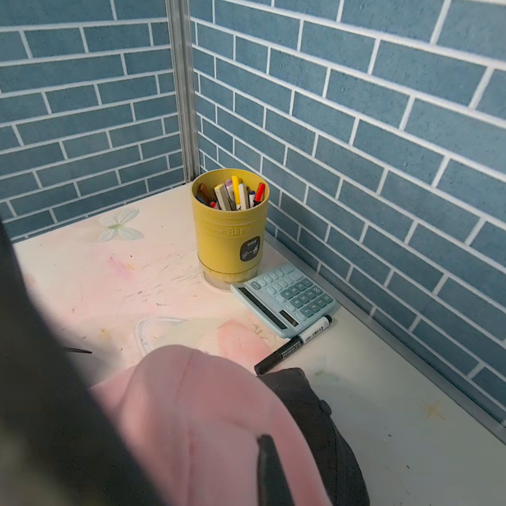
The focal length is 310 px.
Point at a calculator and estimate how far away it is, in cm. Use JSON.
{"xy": [283, 295], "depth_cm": 50.2}
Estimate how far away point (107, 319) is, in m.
0.482
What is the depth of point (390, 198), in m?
0.417
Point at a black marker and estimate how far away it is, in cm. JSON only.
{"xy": [323, 322], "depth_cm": 47.9}
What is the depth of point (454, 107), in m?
0.320
